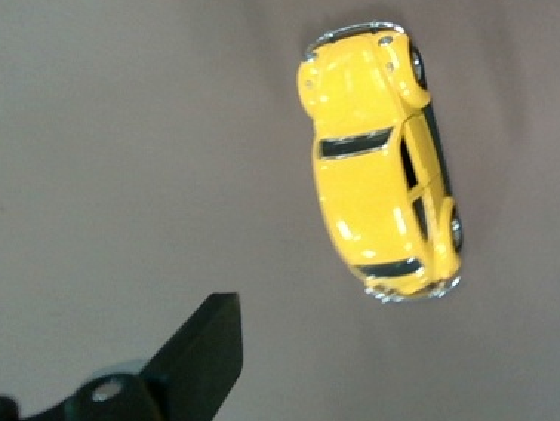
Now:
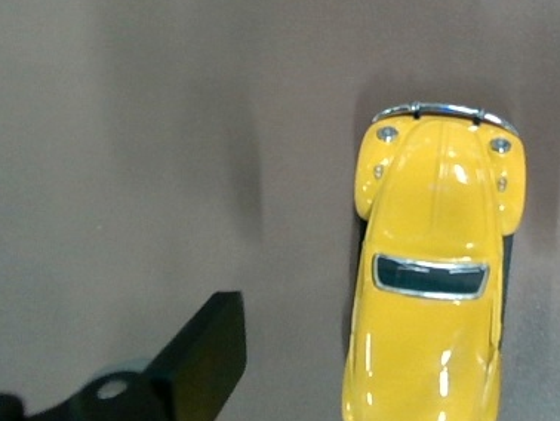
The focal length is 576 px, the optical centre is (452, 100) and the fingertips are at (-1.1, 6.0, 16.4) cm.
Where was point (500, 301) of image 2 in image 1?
[420, 151]
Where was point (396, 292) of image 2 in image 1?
[335, 159]
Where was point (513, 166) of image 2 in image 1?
[397, 53]
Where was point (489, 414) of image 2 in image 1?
[434, 233]
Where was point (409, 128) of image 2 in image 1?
[325, 49]
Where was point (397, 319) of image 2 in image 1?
[340, 177]
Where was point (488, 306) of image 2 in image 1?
[400, 152]
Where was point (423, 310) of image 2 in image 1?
[355, 165]
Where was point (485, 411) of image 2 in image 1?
[428, 231]
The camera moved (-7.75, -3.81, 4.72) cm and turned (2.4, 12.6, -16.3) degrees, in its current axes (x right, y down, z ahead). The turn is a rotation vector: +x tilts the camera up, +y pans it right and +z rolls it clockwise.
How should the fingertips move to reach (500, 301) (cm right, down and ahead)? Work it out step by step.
Match in image 1: (420, 151)
Lens distortion: small
Without the rotation = (420, 151) rotated by (-2.4, -12.6, 16.3) degrees = (273, 148)
Parallax in x = 273 - 500 = -227 px
Pixels from centre = 273 - 452 = -179 px
Depth = (focal length * move right - pixels from centre * move ahead) / parallax = (576 * (-7.75) - (-179) * 4.72) / (-227) = (-4464 - (-844.88)) / (-227) = -3619.12 / (-227) = 15.9 cm
Right of the camera = (x - centre x) * depth / focal length = (500 - 452) * 15.9 / 576 = 1.3 cm
Down from the camera = (y - centre y) * depth / focal length = (301 - 100) * 15.9 / 576 = 5.5 cm
From the fingertips = (right, down, depth) - fingertips = (1.3, 5.5, 15.9) - (-1.1, 6.0, 16.4) = (2.4, -0.5, -0.5) cm
Between the fingers? maybe
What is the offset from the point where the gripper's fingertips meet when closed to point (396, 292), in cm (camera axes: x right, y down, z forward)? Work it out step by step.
Match in image 1: (335, 159)
Lens distortion: small
Without the rotation = (335, 159) rotated by (-2.4, -12.6, 16.3) degrees = (179, 132)
Parallax in x = 179 - 396 = -217 px
Pixels from centre = 179 - 452 = -273 px
Depth = (focal length * move right - pixels from centre * move ahead) / parallax = (576 * (-7.75) - (-273) * 4.72) / (-217) = (-4464 - (-1288.56)) / (-217) = -3175.44 / (-217) = 14.6 cm
Right of the camera = (x - centre x) * depth / focal length = (396 - 452) * 14.6 / 576 = -1.4 cm
Down from the camera = (y - centre y) * depth / focal length = (292 - 100) * 14.6 / 576 = 4.9 cm
From the fingertips = (right, down, depth) - fingertips = (-1.4, 4.9, 14.6) - (-1.1, 6.0, 16.4) = (-0.3, -1.1, -1.8) cm
Between the fingers? maybe
